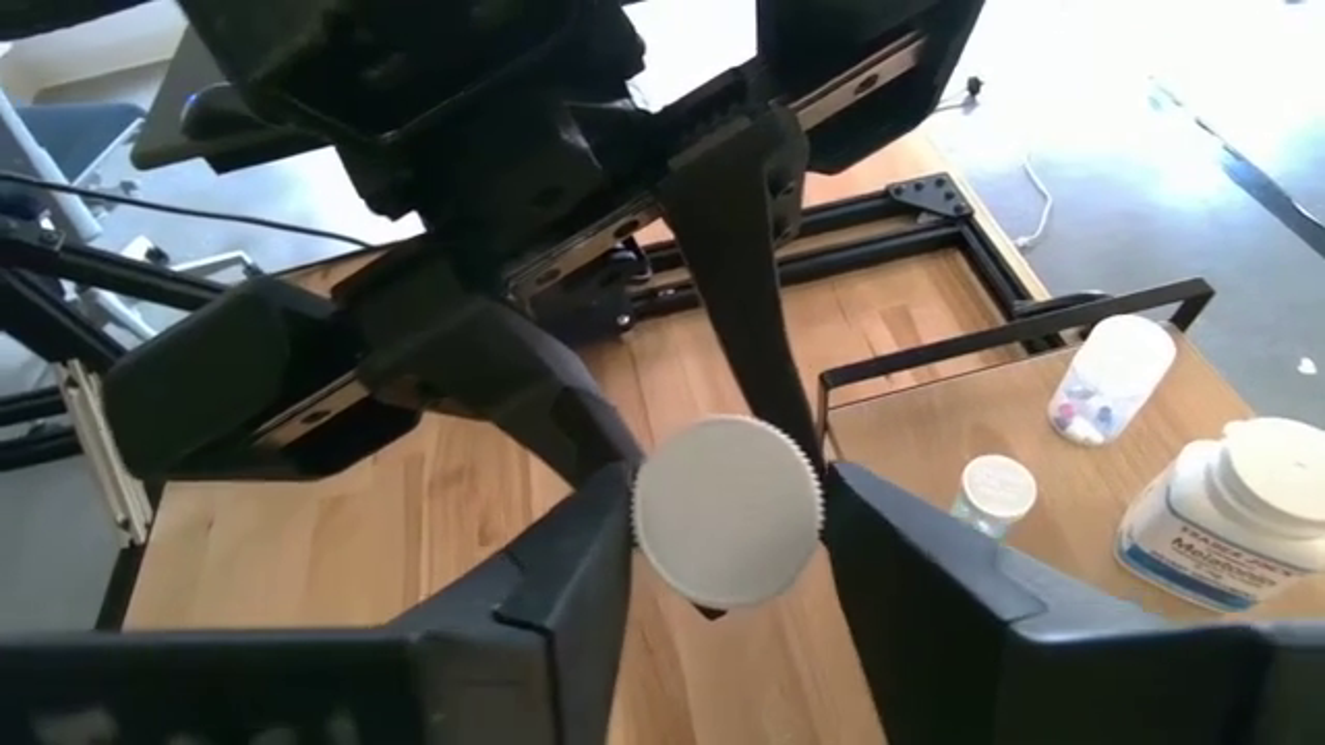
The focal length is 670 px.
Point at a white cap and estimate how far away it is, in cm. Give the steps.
Pixel: (725, 514)
Edge pixels: (662, 443), (795, 576)
Apparent span = √((795 - 662)² + (576 - 443)²) = 188 px
Real span ≈ 2.8 cm
Distance = focal length × real span / apparent span = 670 × 2.8 / 188 = 10.0 cm
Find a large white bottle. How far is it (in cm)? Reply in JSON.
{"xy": [1245, 508], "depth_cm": 22.1}
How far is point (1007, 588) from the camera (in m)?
0.064
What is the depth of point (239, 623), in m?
0.476
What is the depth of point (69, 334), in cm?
49.0
